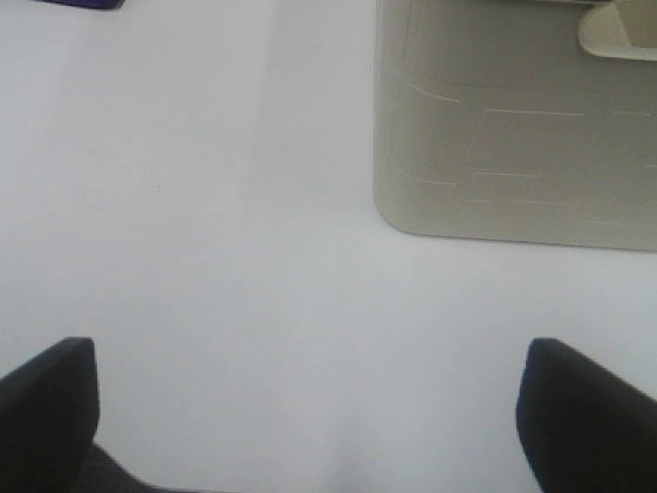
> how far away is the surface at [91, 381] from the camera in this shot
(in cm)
11.5
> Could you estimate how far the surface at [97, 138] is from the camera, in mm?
429
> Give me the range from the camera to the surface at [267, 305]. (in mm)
364
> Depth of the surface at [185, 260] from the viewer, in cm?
37.8
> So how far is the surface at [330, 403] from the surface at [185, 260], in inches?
5.1
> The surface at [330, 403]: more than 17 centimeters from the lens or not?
yep
